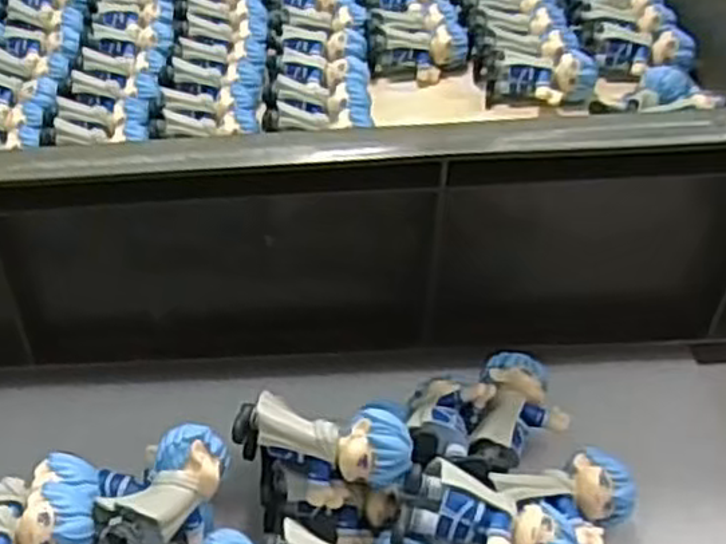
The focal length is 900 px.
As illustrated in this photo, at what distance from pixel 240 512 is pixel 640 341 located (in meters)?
0.198

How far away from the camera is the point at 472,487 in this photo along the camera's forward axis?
1.050 feet

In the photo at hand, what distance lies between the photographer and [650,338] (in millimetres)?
427

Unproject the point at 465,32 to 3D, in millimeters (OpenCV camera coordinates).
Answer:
(62, -151, 582)

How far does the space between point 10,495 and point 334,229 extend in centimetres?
19.7

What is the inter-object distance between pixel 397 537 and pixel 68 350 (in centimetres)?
17.4

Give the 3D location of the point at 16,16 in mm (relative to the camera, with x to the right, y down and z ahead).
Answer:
(-243, -179, 602)

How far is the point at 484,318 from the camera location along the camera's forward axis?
421 millimetres

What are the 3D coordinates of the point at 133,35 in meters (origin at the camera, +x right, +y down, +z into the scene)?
(-0.155, -0.158, 0.586)

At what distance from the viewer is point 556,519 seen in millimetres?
324

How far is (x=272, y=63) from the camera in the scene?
561 mm

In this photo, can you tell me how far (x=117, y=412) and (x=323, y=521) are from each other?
0.121 m

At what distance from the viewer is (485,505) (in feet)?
1.041

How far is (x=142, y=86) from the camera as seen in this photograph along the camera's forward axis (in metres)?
0.542

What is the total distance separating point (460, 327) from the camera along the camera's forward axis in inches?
16.64

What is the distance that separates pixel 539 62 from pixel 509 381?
0.245 m

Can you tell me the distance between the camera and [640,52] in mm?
563
